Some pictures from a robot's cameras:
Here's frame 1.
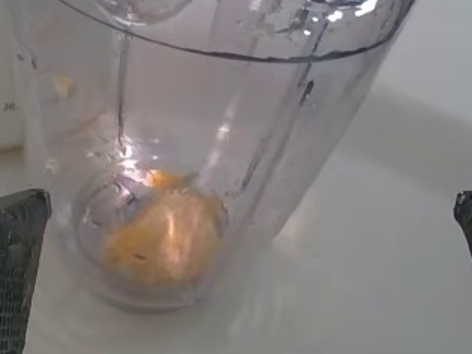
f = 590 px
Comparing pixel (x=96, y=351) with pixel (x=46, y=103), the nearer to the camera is pixel (x=46, y=103).
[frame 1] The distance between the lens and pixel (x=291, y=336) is 11.0 inches.
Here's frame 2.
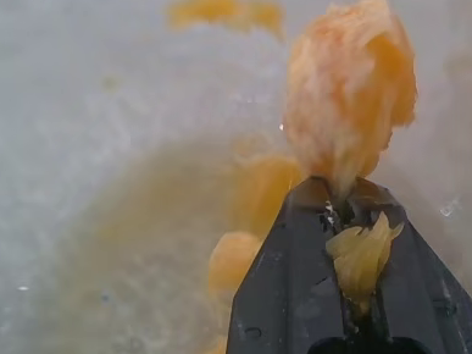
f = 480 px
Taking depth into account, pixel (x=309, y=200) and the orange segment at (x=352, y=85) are 0.9 inches apart.
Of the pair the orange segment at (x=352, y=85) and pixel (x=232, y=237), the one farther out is pixel (x=232, y=237).
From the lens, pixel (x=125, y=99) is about 6.2 inches away.
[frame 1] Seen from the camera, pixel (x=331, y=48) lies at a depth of 5.4 inches.
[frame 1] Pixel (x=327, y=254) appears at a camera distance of 12.4 inches.
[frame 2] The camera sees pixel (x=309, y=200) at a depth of 3.3 inches.
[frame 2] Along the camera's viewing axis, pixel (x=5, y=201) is 5.8 inches out.
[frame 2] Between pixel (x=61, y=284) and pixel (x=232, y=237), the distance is 2.0 inches.
